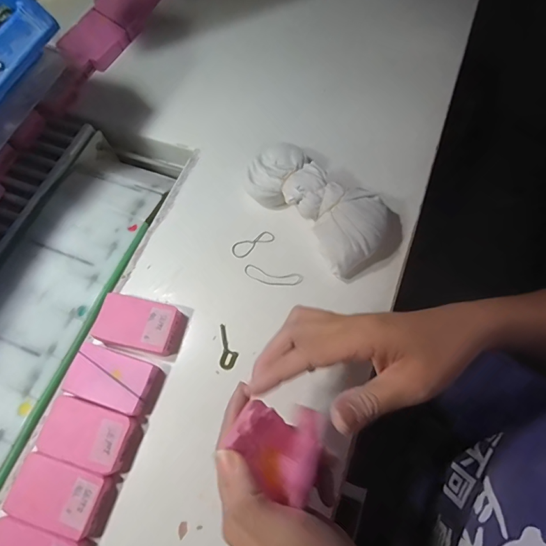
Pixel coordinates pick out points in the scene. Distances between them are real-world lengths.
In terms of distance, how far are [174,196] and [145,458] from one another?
0.854ft

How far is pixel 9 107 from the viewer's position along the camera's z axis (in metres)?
0.332

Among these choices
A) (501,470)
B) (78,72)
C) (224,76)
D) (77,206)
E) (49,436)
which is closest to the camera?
(501,470)

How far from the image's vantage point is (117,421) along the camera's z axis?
12.53 inches

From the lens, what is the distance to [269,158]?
1.301 ft

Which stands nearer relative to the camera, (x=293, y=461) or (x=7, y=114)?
(x=293, y=461)

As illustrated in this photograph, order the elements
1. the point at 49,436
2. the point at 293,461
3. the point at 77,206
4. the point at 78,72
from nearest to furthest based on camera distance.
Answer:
the point at 293,461
the point at 49,436
the point at 77,206
the point at 78,72

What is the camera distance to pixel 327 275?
378mm

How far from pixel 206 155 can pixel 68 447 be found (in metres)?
0.320

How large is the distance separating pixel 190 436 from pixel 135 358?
8.2 cm

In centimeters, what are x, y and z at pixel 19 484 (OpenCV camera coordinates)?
(-20.1, 16.8, 30.5)

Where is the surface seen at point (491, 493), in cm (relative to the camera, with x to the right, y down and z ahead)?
(15.4, 15.6, 27.0)

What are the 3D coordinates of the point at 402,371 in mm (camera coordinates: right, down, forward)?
(80, 61, 236)

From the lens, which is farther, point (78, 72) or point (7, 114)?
point (78, 72)

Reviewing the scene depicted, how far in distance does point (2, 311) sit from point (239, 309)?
0.229 metres

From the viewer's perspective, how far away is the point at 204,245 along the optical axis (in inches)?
15.49

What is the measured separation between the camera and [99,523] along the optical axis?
1.002 ft

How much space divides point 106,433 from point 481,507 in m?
0.289

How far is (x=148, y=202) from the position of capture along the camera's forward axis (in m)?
0.413

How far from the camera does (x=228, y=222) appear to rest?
0.403 m

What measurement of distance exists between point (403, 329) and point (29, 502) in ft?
1.026

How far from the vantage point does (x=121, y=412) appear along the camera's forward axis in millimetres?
321
